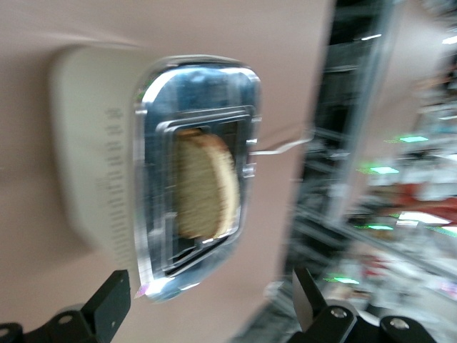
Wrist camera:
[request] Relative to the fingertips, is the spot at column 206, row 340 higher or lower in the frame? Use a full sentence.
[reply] The spot at column 206, row 340 is lower in the frame.
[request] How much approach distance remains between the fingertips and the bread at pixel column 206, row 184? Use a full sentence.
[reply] In the pointing direction, the distance still to close between the jaws and the bread at pixel column 206, row 184 is 0.082 m.
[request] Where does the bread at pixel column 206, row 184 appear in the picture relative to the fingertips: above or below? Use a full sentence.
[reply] In the picture, the bread at pixel column 206, row 184 is above the fingertips.
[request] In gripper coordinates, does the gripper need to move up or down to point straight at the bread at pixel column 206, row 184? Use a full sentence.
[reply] In the gripper frame, pointing straight at the bread at pixel column 206, row 184 requires the gripper to move up.
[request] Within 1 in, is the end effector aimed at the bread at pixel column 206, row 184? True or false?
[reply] false
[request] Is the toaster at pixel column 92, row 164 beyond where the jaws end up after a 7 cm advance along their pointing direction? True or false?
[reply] true
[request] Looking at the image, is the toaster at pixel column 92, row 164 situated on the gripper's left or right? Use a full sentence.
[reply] Aligning the TCP with the toaster at pixel column 92, row 164 requires a shift to the left.
